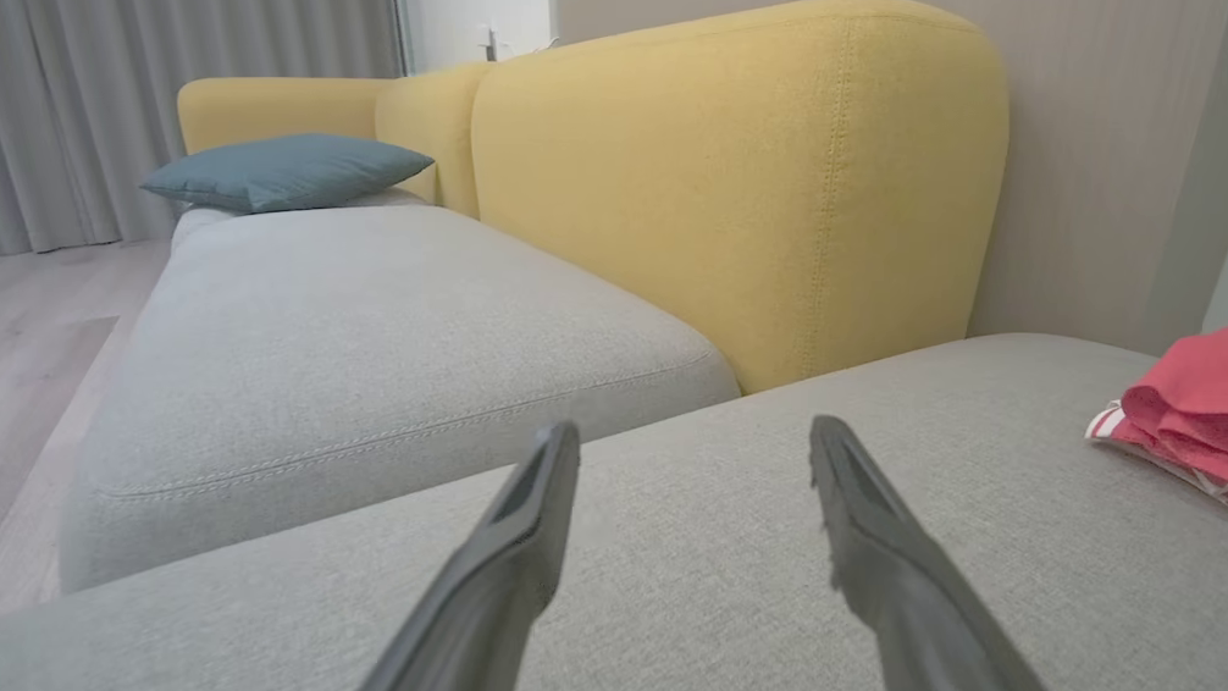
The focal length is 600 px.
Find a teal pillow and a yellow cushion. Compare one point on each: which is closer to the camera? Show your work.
Teal pillow: at (296, 172), depth ≈ 129.5 cm
Yellow cushion: at (746, 156), depth ≈ 61.3 cm
Comparison: 61.3 < 129.5
Closer to the camera: yellow cushion
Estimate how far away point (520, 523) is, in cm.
8.1
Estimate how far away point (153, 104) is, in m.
2.563
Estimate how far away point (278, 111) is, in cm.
215.2
